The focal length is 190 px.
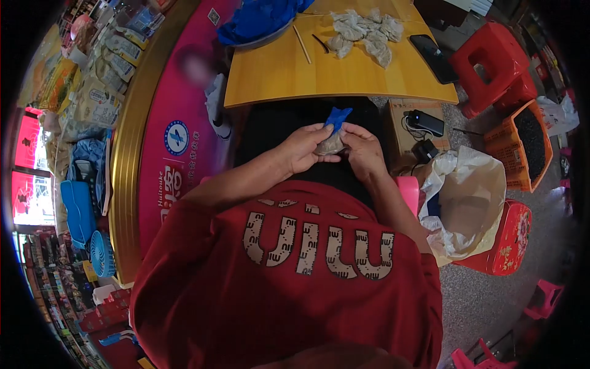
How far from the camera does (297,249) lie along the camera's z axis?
17.2cm

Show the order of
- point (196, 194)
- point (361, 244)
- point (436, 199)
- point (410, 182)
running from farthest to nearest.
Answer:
point (436, 199) → point (410, 182) → point (196, 194) → point (361, 244)

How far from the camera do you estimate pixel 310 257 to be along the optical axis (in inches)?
6.72

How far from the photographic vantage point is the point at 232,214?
7.77 inches

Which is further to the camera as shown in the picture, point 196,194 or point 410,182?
point 410,182

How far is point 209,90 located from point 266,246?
546mm

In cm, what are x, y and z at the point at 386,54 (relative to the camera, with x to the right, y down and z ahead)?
(21.0, -28.5, 34.0)

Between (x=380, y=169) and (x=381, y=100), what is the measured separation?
72.7 centimetres

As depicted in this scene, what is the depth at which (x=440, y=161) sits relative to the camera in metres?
0.414

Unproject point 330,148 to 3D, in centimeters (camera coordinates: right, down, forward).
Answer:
(5.8, -4.8, 32.2)

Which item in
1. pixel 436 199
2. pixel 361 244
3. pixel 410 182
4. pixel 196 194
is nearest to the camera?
pixel 361 244

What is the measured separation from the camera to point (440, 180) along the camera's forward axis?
40.3 cm

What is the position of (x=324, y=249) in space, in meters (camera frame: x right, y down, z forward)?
(0.027, 0.073, 0.178)

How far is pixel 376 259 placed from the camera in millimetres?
171

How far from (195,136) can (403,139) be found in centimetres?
73.4

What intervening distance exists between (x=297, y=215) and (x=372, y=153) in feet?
0.558

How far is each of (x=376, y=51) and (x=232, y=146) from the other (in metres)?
0.569

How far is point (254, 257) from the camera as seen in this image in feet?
0.514

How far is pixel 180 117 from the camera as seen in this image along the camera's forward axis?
1.355ft

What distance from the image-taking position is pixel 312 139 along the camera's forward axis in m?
0.309

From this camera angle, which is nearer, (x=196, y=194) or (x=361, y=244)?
(x=361, y=244)

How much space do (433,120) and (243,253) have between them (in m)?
0.836
